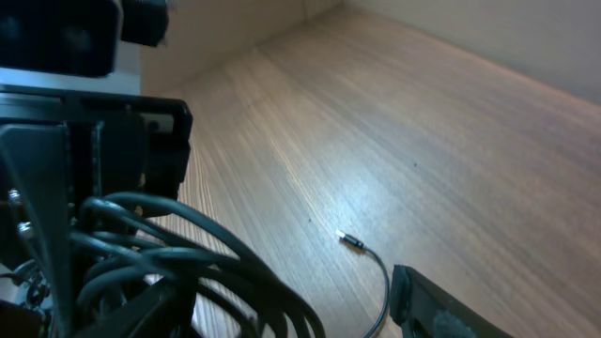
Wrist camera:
From this vantage point, how far off is the spot at pixel (x=513, y=170)?
1) 35.5 centimeters
2) 76.6 centimeters
3) 16.5 centimeters
4) 165.3 centimeters
1
Tell me the distance from the camera to the spot at pixel (x=434, y=149).
1) 21.3 centimeters
2) 11.1 centimeters
3) 40.9 centimeters
3
Let me know whether the spot at pixel (x=321, y=279) is farther from the camera than 70 centimeters.
1) No
2) Yes
1
Check whether the spot at pixel (x=73, y=263) lies at a greater depth than the spot at pixel (x=233, y=144).
1) No
2) Yes
1
Out of the spot at pixel (x=265, y=63) and the spot at pixel (x=344, y=89), which is closer in?
1) the spot at pixel (x=344, y=89)
2) the spot at pixel (x=265, y=63)
1
